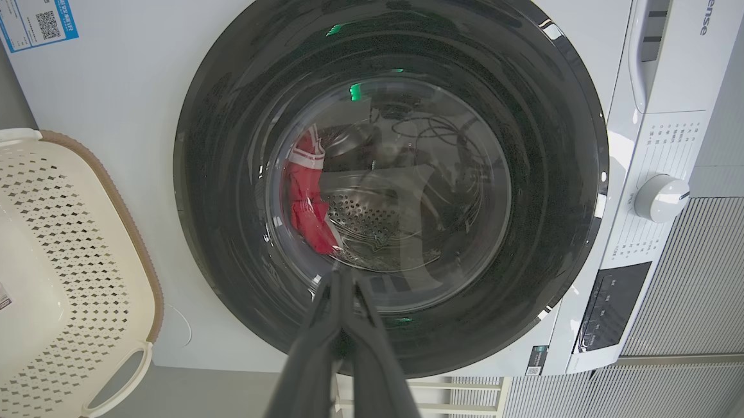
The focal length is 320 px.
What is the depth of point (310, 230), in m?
0.456
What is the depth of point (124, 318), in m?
0.416
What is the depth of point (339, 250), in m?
0.467
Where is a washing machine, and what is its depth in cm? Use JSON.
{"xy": [438, 143], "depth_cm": 37.8}
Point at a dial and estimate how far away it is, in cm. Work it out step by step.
Location: (663, 196)
Edge pixels: (654, 221), (670, 175)
Apparent size = √((670 − 654)² + (221 − 175)²) = 49 px
Physical size ≈ 5.3 cm
Depth = focal length × physical size / apparent size = 320 × 5.3 / 49 = 34.6 cm
